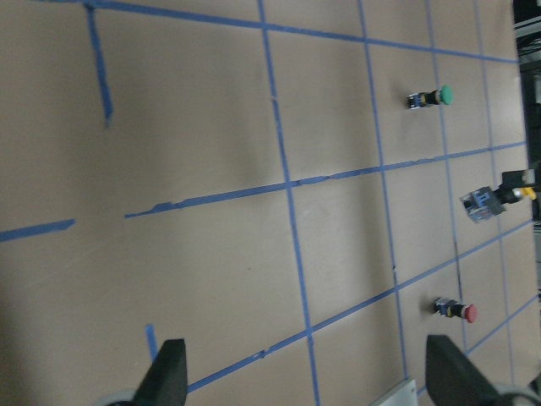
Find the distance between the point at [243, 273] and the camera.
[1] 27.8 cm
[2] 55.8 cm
2
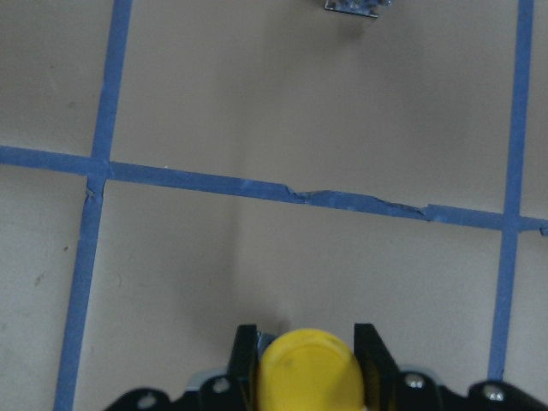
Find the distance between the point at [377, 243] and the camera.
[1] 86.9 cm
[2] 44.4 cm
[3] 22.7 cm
3
